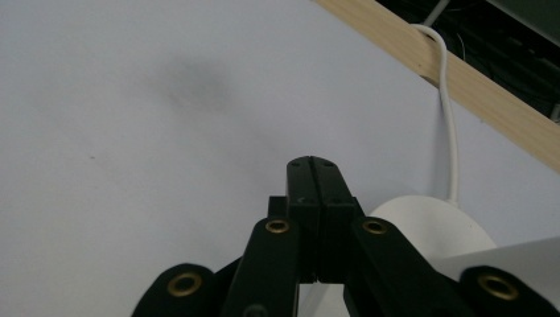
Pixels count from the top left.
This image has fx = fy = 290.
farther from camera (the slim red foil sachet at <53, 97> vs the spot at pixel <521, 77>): Not found
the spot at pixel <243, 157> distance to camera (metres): 0.203
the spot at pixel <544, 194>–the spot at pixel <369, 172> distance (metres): 0.155
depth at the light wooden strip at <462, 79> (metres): 0.293
